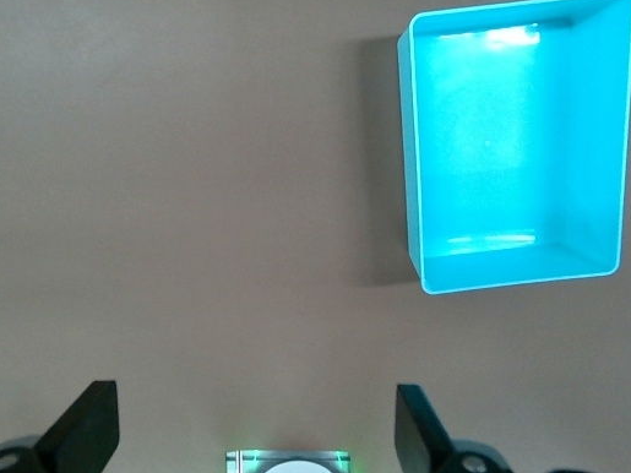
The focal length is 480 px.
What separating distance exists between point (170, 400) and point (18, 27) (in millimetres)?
559

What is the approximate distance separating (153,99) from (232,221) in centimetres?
19.0

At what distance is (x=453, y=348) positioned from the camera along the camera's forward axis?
0.72 meters

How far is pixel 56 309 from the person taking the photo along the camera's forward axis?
67.3cm

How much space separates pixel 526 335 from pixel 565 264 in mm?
152

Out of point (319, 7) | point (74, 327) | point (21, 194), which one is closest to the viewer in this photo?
point (319, 7)

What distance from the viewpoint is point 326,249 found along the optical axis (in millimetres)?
669

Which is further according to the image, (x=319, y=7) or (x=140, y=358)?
(x=140, y=358)

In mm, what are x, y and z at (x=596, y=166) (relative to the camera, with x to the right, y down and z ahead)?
(346, -87, 596)

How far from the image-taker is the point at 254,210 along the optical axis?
0.65 meters

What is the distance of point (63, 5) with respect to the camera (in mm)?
562

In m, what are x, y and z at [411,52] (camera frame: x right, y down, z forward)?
(0.104, -0.202, 0.517)

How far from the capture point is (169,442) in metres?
0.74

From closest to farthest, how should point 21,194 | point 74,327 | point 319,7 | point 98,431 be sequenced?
point 98,431, point 319,7, point 21,194, point 74,327

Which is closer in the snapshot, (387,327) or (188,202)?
(188,202)

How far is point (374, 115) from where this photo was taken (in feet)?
2.04

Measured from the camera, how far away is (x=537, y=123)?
0.64 metres

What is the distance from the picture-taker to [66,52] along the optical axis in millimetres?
577

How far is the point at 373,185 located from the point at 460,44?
21.0 cm

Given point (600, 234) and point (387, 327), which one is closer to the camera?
point (600, 234)

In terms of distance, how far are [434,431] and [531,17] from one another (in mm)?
587

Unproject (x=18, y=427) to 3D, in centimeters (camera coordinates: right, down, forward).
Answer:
(-46.5, 29.9, 72.4)

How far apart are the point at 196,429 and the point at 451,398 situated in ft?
1.31
